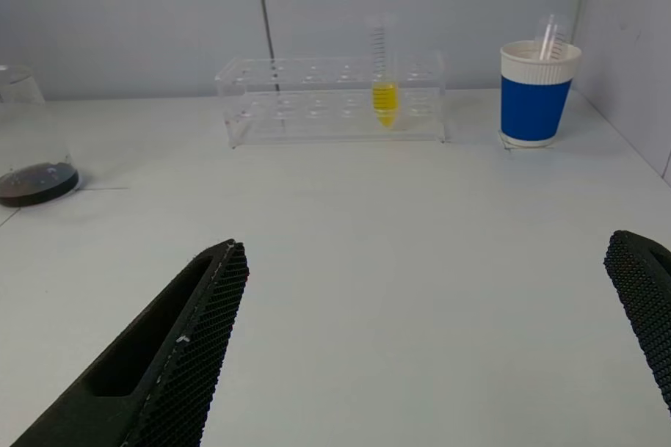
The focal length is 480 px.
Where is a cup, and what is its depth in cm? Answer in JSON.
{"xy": [534, 78], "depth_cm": 45.1}
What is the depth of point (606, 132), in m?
0.525
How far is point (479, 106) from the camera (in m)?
0.597
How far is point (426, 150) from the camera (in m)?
0.499
